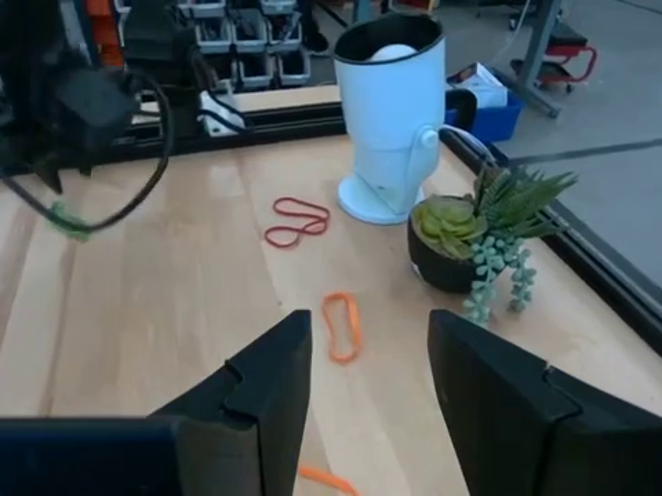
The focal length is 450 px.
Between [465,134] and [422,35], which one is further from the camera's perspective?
[465,134]

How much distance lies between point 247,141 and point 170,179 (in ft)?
0.414

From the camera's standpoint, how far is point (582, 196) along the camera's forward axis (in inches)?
82.14

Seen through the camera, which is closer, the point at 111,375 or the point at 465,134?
the point at 111,375

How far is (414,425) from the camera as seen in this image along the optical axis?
1.068 feet

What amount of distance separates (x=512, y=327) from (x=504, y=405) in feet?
1.171

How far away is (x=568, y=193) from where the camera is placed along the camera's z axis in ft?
6.864

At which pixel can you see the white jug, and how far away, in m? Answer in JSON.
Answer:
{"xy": [389, 117], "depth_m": 0.421}

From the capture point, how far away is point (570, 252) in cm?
46.0

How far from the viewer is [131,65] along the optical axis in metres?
0.520

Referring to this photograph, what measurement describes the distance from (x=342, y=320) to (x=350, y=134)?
0.646ft

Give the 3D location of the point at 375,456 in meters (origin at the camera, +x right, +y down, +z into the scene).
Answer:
(0.031, 0.144, 0.307)

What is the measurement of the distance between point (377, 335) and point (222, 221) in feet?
0.735

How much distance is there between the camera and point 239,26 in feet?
6.674

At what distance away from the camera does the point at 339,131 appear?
2.168 feet

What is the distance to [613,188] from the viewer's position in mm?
2144

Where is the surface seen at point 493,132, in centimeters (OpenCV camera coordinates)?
(86.5, -61.6, 239.7)

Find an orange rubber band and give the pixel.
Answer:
[341,327]

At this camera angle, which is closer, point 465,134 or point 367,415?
point 367,415
